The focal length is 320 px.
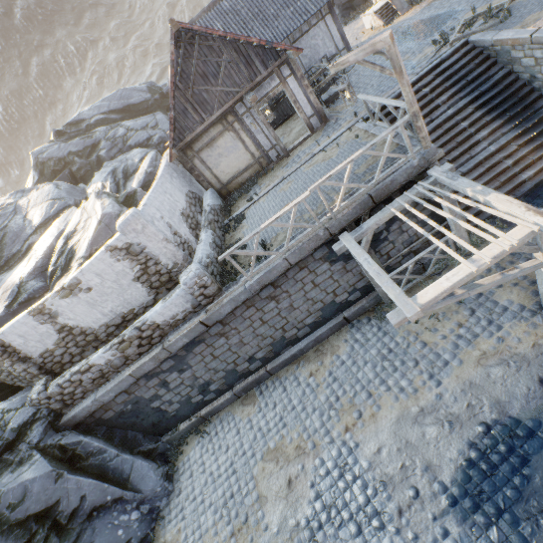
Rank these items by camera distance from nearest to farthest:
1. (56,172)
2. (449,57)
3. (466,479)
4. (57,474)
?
(466,479), (57,474), (449,57), (56,172)

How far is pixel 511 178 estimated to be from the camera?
963 centimetres

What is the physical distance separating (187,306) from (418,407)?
6.67 meters

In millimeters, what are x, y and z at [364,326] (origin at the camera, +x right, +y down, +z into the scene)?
(2911, 1694, 10032)

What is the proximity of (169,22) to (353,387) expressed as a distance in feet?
39.8

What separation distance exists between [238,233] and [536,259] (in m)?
8.44

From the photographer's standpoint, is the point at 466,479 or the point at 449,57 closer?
the point at 466,479

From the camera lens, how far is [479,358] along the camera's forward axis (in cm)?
763

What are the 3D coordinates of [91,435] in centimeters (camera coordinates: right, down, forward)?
(-584, 531, 1072)

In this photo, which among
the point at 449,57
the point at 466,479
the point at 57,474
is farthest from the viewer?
the point at 449,57

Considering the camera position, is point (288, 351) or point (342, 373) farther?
point (288, 351)

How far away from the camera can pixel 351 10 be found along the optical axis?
22472 millimetres

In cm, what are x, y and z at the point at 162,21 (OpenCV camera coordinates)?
(-2370, -5479, 6744)

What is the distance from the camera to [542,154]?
30.8 feet

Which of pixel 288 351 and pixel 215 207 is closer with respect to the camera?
pixel 288 351

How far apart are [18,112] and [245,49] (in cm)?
9284

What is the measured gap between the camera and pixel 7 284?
49.3 ft

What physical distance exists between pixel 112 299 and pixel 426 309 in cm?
876

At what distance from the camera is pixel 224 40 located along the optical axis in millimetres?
10516

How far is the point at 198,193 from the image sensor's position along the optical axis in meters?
13.3

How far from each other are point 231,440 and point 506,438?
24.2ft

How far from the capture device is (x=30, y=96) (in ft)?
248

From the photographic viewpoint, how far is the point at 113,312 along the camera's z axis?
10200 mm
